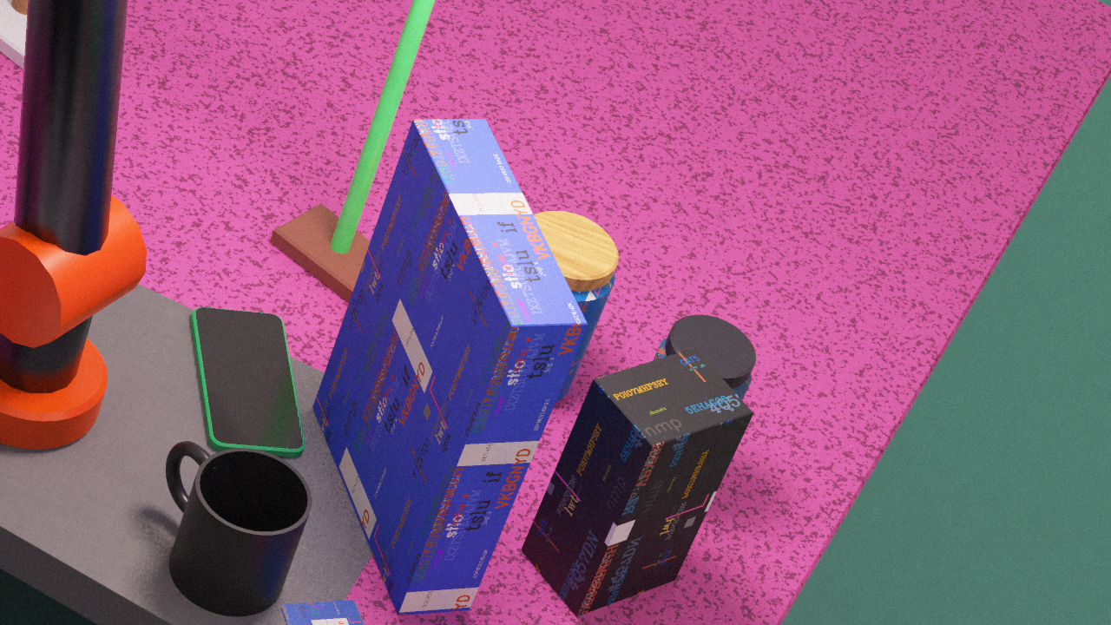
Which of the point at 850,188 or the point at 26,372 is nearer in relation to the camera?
the point at 26,372

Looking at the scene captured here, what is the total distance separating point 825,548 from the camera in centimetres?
234.3

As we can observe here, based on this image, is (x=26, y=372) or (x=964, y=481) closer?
(x=26, y=372)

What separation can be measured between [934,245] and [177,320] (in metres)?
0.68

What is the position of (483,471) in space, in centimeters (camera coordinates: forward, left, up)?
(208.2, 4.7, -10.4)

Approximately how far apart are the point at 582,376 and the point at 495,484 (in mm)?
318

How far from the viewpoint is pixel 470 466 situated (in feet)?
6.80

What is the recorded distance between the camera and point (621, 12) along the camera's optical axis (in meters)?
2.77

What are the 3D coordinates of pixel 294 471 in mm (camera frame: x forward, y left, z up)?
(2118, 172, -105)

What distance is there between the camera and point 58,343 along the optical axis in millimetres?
2137

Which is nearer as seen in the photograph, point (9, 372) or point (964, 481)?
point (9, 372)

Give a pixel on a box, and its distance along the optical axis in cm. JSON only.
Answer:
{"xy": [635, 480], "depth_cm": 212.6}

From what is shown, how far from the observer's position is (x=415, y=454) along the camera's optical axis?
2.13 metres

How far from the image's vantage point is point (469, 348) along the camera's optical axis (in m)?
2.05

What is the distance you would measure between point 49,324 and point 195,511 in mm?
156

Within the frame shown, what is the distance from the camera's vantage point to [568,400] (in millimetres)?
2376

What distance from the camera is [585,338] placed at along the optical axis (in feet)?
7.63

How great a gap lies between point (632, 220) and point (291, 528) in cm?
57.6
